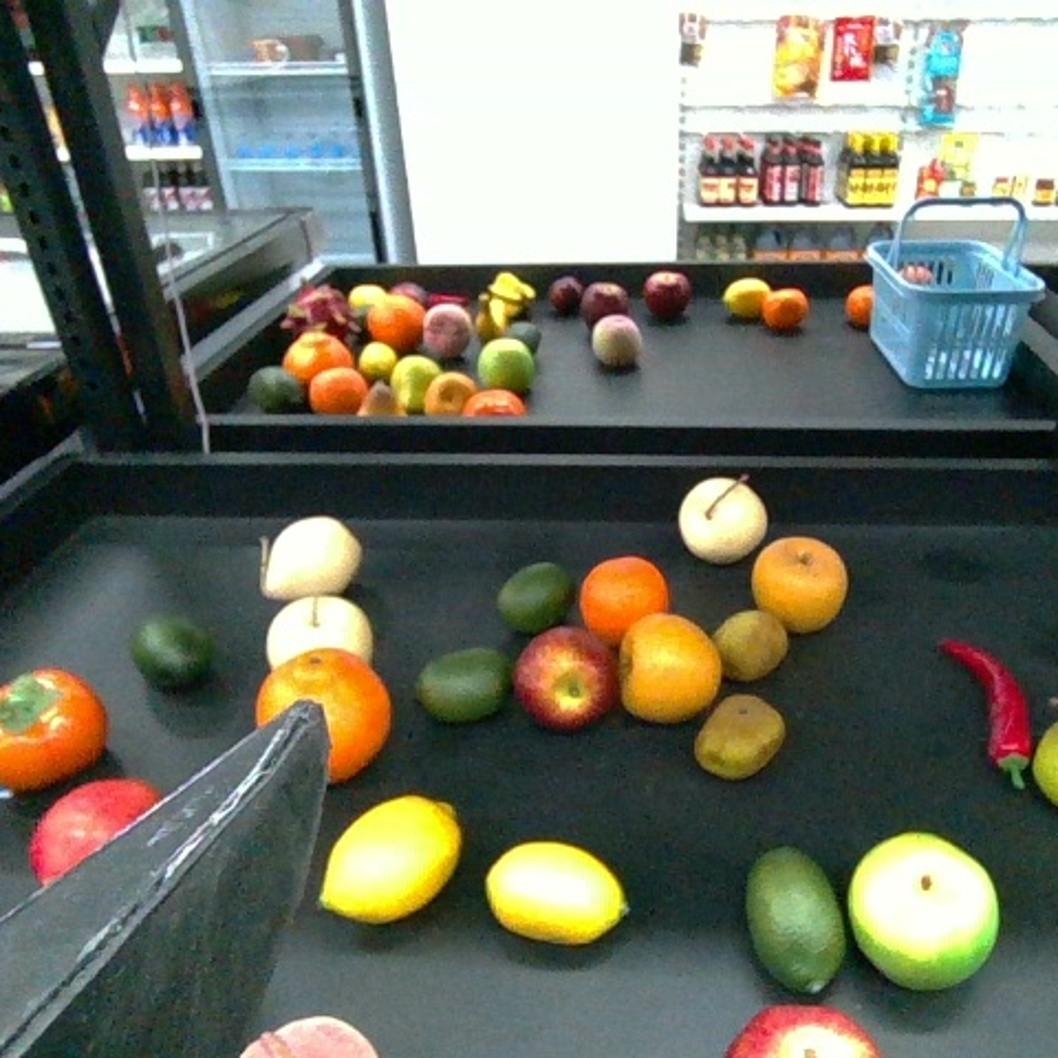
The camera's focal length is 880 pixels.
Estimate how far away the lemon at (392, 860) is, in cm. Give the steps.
Physical span: about 7.8 cm
Endpoints: (372, 921), (414, 796)
Apparent span = sqrt((414 - 372)^2 + (921 - 796)^2) = 132 px
Distance from the camera = focal length * physical span / apparent span = 880 * 7.8 / 132 = 52.0 cm
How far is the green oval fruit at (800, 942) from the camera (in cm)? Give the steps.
Physical span: about 8.3 cm
Endpoints: (777, 850), (813, 993)
Apparent span = sqrt((813 - 777)^2 + (993 - 850)^2) = 147 px
Distance from the camera = focal length * physical span / apparent span = 880 * 8.3 / 147 = 49.7 cm
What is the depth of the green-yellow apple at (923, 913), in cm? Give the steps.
Physical span: about 8.6 cm
Endpoints: (923, 834), (923, 988)
Apparent span = 988 - 834 = 154 px
Distance from the camera = focal length * physical span / apparent span = 880 * 8.6 / 154 = 49.1 cm
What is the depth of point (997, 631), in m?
0.80
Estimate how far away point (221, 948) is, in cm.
8.0
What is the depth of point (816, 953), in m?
0.50
